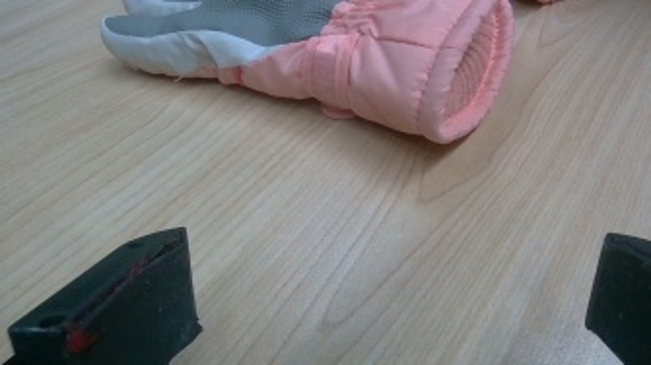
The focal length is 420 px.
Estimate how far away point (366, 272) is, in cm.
13.7
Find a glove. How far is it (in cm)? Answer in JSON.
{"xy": [399, 63], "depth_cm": 15.1}
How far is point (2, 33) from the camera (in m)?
0.254
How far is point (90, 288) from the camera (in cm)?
6.4
